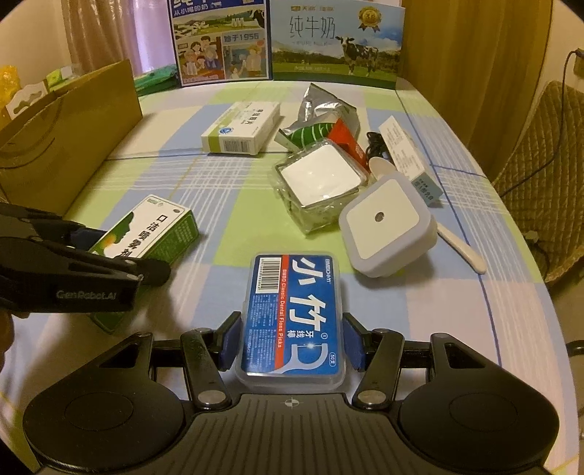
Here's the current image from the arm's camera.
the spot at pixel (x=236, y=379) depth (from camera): 14 centimetres
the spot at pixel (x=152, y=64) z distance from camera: 120 centimetres
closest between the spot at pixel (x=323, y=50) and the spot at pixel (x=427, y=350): the spot at pixel (x=427, y=350)
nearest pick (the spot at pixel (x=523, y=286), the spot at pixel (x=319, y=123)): the spot at pixel (x=523, y=286)
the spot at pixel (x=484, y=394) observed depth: 5 centimetres
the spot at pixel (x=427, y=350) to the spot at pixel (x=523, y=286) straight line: 19 centimetres
